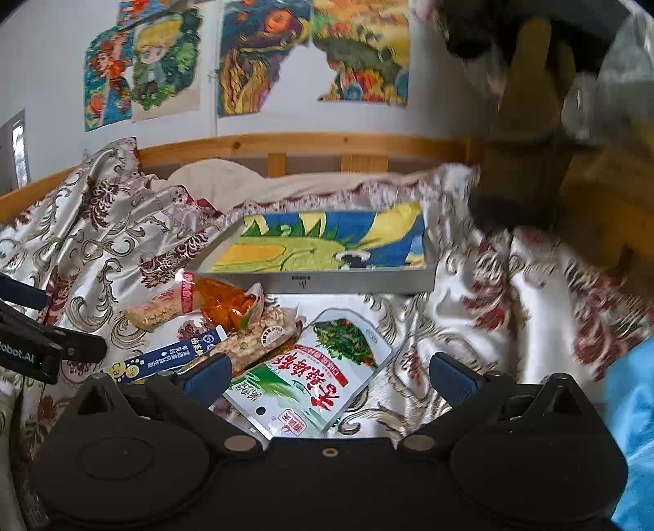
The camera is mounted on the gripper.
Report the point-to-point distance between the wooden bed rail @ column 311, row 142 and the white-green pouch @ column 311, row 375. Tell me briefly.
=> About 633 millimetres apart.
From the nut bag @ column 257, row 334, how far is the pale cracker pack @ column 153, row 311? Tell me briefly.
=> 153 millimetres or so.
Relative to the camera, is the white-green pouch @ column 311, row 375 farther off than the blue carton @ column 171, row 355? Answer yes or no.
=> no
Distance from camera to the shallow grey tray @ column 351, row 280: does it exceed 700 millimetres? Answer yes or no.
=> no
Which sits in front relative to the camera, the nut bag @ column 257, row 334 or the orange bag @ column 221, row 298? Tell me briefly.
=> the nut bag
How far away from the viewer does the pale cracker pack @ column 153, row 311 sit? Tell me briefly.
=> Approximately 327 millimetres.
